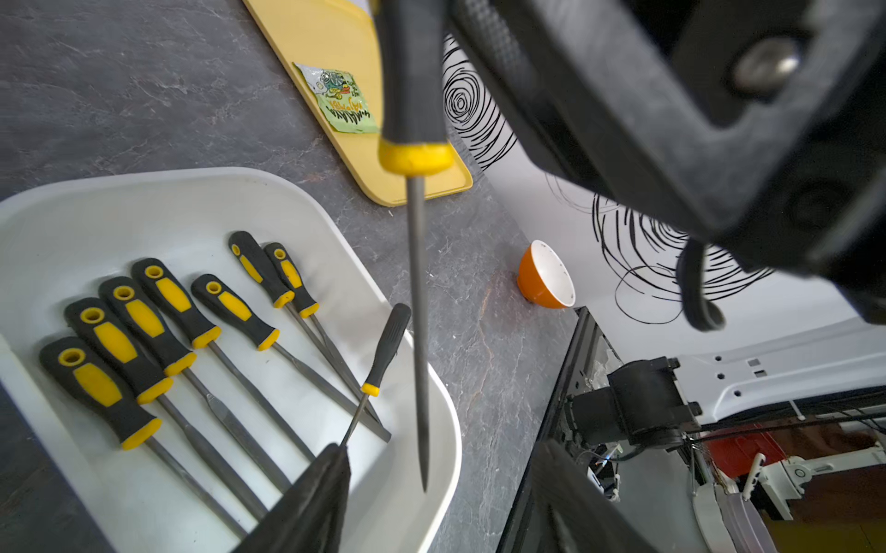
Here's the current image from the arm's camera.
end effector to the thinner file near (384, 354) axial	4.1 inches.
the thinner file near (384, 354) lateral offset	Left 1.5 inches.
